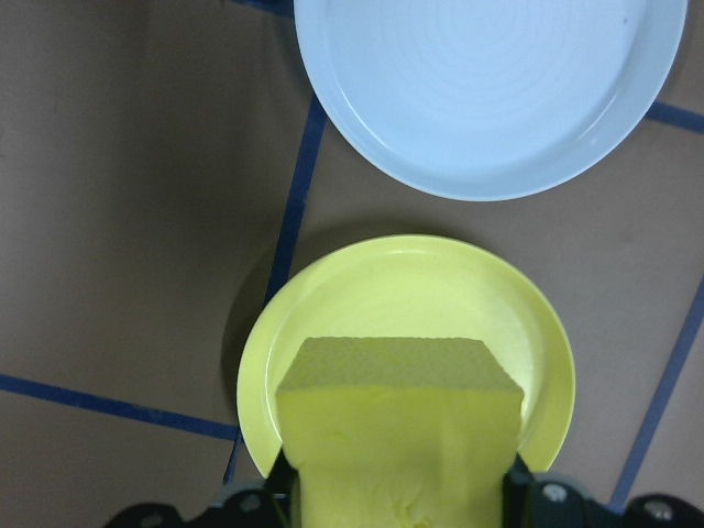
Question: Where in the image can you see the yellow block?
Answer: [400, 428]

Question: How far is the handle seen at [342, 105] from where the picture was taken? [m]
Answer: Not visible

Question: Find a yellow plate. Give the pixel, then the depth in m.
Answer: [407, 281], 0.296 metres

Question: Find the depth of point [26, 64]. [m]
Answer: 0.266 metres

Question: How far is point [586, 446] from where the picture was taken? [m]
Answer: 0.332 metres

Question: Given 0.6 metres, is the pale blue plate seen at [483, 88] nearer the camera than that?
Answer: Yes

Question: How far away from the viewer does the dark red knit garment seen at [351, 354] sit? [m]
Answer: Dark red knit garment not visible

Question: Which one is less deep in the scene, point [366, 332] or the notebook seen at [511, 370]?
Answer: Can't see any notebook

